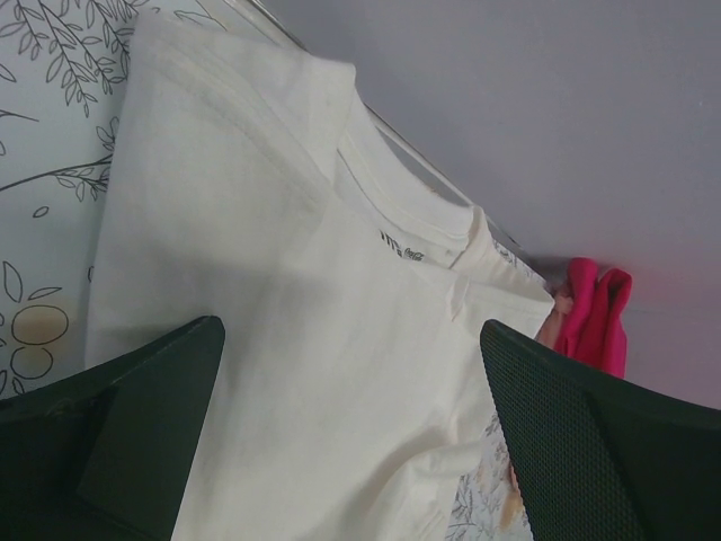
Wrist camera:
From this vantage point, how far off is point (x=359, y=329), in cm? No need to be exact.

Approximately 21 centimeters.

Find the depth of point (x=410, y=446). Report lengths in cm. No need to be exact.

Approximately 25 centimeters.

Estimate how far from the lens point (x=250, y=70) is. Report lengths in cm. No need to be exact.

Approximately 15 centimeters.

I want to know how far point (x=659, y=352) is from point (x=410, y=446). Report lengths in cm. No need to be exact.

Approximately 54 centimeters.

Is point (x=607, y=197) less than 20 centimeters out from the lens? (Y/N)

N.

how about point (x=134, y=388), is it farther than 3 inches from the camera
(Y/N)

Y.

